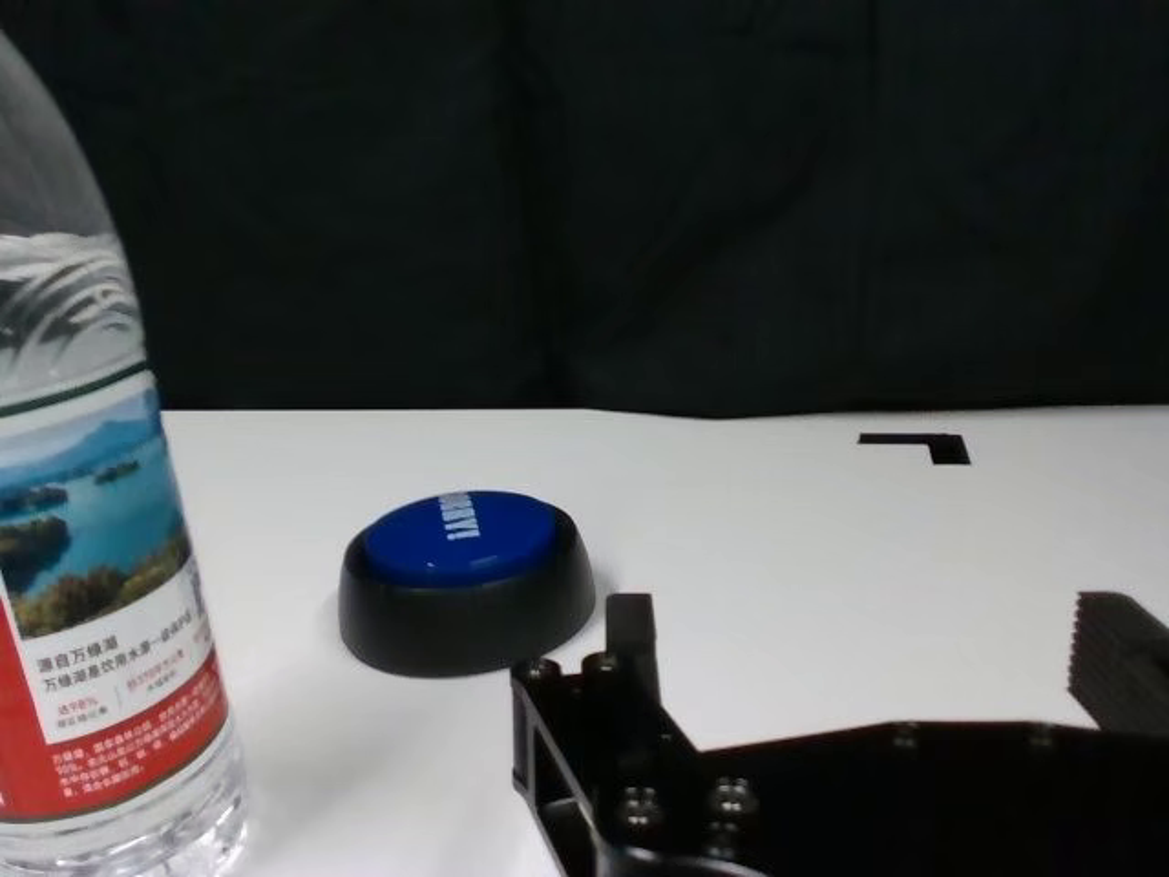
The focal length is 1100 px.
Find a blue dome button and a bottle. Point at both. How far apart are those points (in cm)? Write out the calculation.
Blue dome button: at (452, 539), depth ≈ 35.7 cm
Bottle: at (119, 750), depth ≈ 23.7 cm
Gap across the image ≈ 6.5 cm
Depth gap = 35.7 - 23.7 = 12.0 cm
Straight-line distance = sqrt(gap across the image^2 + depth gap^2) = sqrt(6.5^2 + 12.0^2) = 13.6 cm
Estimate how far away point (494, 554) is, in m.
0.351
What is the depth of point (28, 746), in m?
0.228
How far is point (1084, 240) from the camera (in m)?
0.499
